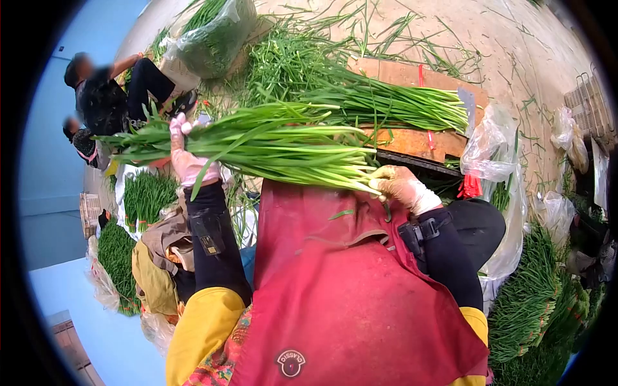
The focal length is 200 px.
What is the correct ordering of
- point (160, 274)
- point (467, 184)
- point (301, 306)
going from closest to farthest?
point (301, 306), point (467, 184), point (160, 274)

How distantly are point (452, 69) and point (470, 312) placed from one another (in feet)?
3.395

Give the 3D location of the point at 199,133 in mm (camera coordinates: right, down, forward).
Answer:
(-188, -93, 253)

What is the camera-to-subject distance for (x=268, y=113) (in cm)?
34.8

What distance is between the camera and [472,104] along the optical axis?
44.9 cm

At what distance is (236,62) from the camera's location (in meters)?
0.948

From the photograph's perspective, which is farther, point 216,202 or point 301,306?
point 216,202

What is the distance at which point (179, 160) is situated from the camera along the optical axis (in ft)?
0.803

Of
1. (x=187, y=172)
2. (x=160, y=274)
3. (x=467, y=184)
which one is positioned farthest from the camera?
(x=160, y=274)

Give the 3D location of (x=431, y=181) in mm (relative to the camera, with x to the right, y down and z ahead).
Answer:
(404, -43, 649)

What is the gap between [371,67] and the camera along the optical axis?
51.7 centimetres

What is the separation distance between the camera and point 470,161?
427 millimetres

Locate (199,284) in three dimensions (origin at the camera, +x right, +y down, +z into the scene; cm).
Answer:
(-22.7, 16.9, 28.7)

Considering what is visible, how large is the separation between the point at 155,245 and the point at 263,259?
64.2 cm

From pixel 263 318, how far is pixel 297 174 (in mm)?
229

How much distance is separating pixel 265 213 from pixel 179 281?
2.099ft

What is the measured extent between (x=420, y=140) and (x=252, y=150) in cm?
45.0

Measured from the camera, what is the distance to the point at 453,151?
1.578ft

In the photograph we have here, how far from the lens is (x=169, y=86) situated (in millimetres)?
833

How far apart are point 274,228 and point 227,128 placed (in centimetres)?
21.9

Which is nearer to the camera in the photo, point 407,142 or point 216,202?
point 216,202

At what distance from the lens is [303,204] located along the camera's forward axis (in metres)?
0.398
